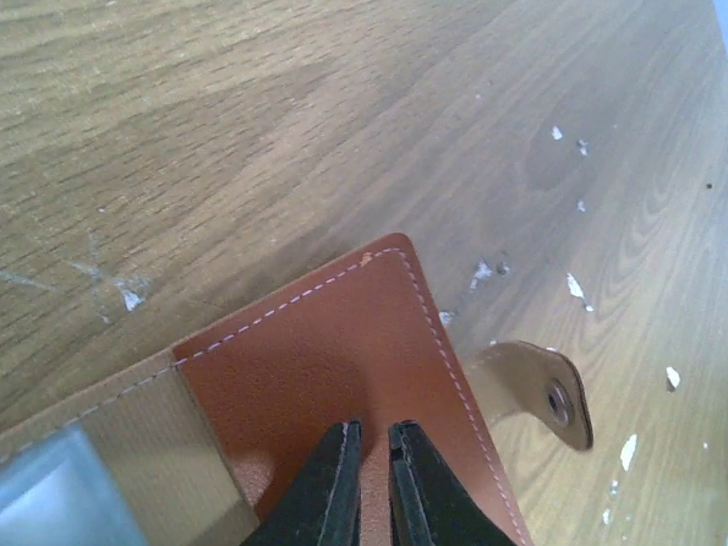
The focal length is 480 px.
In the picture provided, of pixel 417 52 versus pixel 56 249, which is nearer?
pixel 56 249

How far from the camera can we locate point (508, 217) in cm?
16.2

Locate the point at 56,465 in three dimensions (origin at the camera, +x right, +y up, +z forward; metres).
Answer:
(-0.046, -0.029, 0.072)

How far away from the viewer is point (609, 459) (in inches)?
7.52

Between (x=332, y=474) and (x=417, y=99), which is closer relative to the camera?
(x=332, y=474)

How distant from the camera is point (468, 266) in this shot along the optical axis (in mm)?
145

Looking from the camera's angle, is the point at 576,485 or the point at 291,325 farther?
the point at 576,485

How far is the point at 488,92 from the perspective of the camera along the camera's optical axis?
163 millimetres

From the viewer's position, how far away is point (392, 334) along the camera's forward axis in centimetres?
10.5

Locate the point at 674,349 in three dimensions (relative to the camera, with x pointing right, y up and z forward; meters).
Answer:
(0.167, -0.041, 0.252)

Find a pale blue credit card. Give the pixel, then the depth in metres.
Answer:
(43, 507), 0.069 metres

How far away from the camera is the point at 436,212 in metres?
0.14

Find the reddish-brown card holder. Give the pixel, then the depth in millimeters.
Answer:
(335, 360), 99 millimeters

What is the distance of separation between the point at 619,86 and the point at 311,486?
0.26 m

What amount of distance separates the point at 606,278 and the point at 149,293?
0.617 ft

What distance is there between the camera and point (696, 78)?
33.9cm

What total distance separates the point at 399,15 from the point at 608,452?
0.18 meters

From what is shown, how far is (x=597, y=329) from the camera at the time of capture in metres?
0.20

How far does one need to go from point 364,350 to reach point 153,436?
4.3 centimetres
